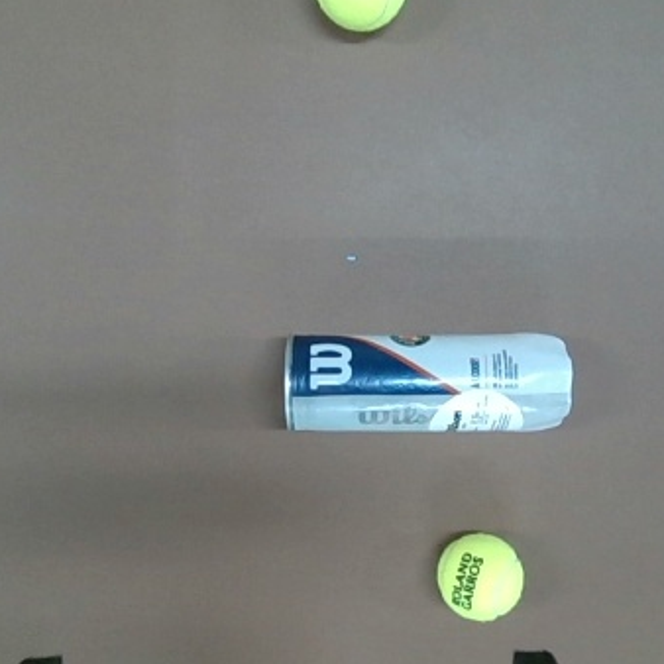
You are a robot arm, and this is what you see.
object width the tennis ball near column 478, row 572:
2.6in
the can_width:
2.8in
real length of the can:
8.2in
